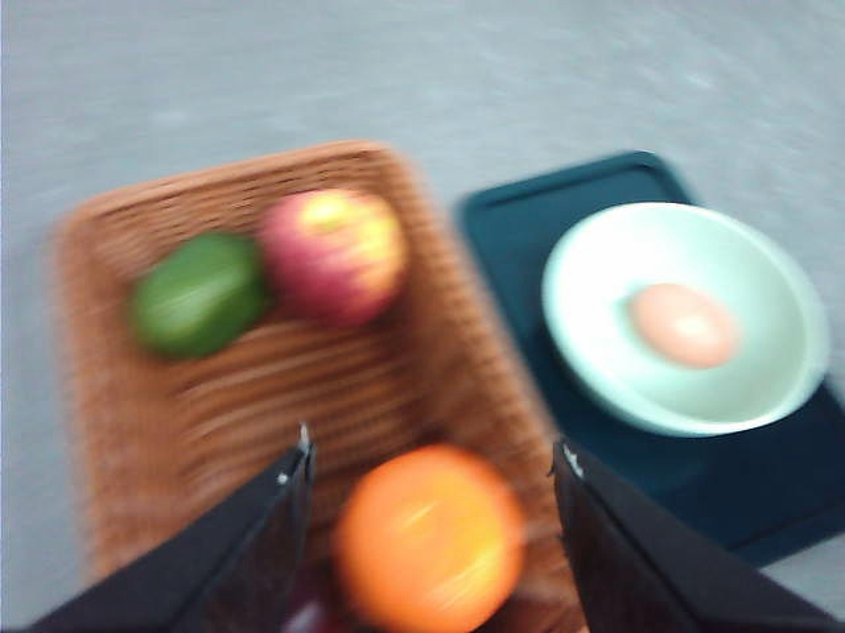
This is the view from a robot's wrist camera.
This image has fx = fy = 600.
**Question:** How far does the camera sit from the basket? A rough figure will do.
**Answer:** 313 mm

**Question:** What's the minimum gripper opening that fits around the red-yellow apple? A rough figure will do.
**Answer:** 75 mm

**Question:** Please work out how wide the green lime is. A rough figure will do.
**Answer:** 74 mm

**Question:** How far is the basket at [172, 434] located from the egg at [684, 323]? A rough figure will do.
**Answer:** 300 mm

**Question:** Can you estimate how far the red-yellow apple at [333, 243] is from the green lime at [203, 293]? A rough figure will do.
**Answer:** 72 mm

